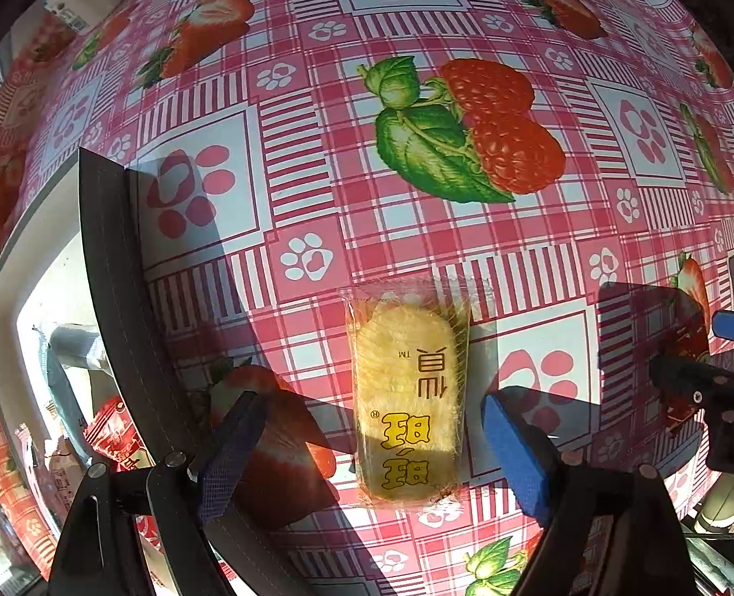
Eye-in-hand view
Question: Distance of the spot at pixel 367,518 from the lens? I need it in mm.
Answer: The camera is 114mm from the spot at pixel 367,518.

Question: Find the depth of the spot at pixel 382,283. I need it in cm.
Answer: Close to 11.5cm.

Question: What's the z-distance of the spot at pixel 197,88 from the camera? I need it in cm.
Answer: About 11.6cm from the camera.

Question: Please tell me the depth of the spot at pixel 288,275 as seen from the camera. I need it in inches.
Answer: The depth is 4.5in.

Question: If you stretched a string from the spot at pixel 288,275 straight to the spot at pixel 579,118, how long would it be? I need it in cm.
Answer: Somewhere around 16.2cm.

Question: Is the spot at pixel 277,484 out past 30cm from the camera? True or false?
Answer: false

